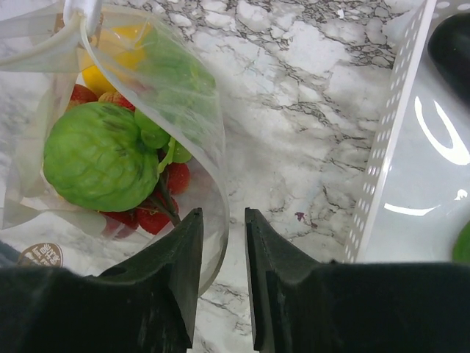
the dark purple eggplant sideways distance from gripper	Right 0.167 m
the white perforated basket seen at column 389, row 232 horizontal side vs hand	Right
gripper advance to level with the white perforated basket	0.054 m
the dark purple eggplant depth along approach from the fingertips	0.136 m
